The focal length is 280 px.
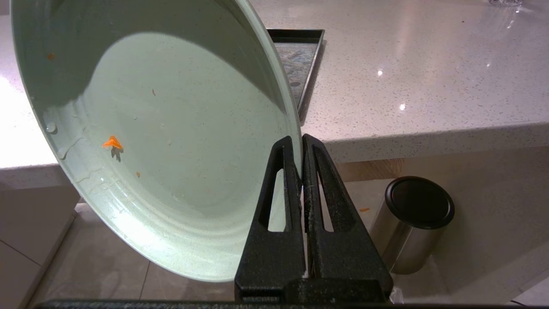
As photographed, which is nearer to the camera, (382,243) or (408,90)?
(408,90)

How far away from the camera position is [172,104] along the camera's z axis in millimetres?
198

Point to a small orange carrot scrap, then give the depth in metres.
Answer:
(113, 143), 0.224 metres

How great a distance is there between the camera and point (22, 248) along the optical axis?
946 millimetres

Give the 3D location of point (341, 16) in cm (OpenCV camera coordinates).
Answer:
(13.3, -27.7, 54.9)

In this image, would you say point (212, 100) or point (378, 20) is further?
point (378, 20)

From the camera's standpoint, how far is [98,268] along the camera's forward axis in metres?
1.091

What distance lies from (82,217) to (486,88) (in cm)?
153.6

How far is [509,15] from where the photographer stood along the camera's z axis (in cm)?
50.0

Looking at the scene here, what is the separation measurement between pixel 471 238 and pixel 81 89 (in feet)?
3.220

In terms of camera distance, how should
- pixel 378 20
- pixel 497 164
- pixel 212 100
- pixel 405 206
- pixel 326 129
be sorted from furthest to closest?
pixel 405 206 > pixel 497 164 > pixel 378 20 > pixel 326 129 > pixel 212 100

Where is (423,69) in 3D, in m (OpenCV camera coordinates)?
(0.207, -0.119, 0.382)

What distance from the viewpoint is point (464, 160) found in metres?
0.798

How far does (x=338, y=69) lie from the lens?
0.394 meters

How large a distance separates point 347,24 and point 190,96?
43.0 cm

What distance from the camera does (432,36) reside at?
45.5 cm

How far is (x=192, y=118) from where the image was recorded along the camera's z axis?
0.196 meters

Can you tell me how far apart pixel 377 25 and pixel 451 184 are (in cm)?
62.7

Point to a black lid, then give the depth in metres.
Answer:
(414, 223), 0.815 metres
